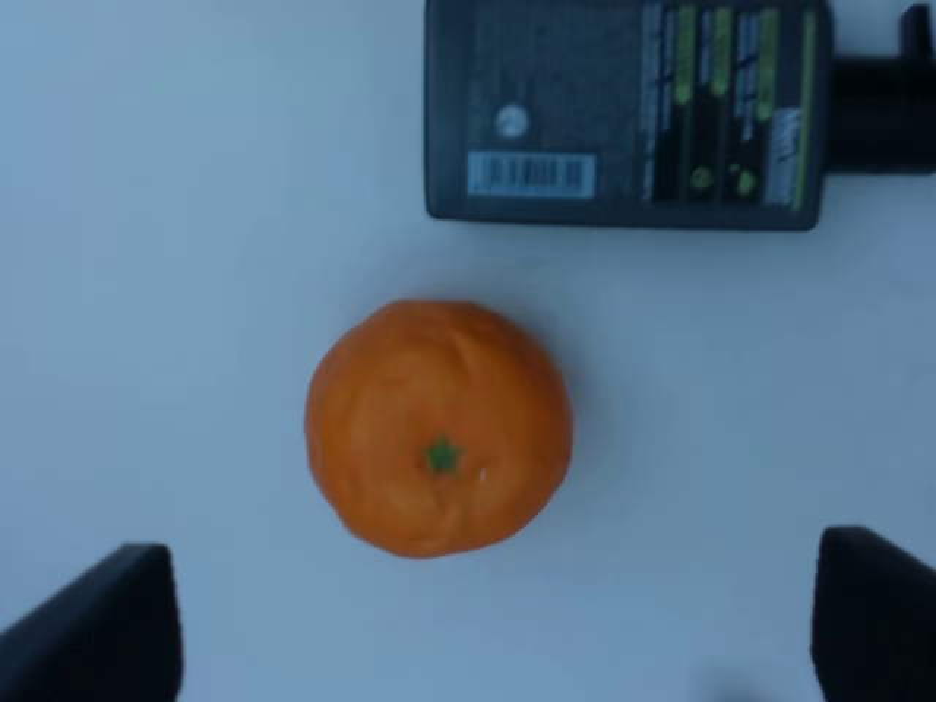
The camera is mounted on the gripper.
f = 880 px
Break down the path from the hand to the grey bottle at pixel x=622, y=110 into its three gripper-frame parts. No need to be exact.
right by 4 cm, up by 5 cm, forward by 14 cm
